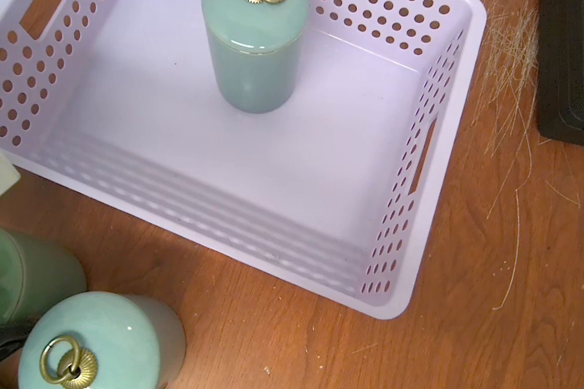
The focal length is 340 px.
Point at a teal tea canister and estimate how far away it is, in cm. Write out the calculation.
Position in the image: (254, 1)
Endpoints: (207, 33), (301, 33)
Size in pixels = 301 - 207 = 94 px
True size ≈ 6.8 cm
Distance = focal length × true size / size in pixels = 340 × 6.8 / 94 = 24.6 cm
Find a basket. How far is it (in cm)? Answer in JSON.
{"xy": [304, 188], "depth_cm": 31.1}
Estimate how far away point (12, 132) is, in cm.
27.1
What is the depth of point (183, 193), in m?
0.301
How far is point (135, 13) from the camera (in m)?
0.330
